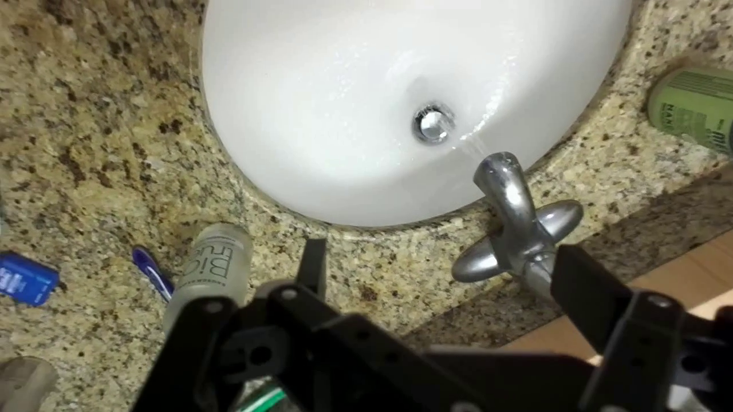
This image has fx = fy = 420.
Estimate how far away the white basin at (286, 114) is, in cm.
42.5
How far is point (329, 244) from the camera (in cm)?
44.9
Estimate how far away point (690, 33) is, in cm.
40.2
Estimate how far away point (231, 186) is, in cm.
40.8
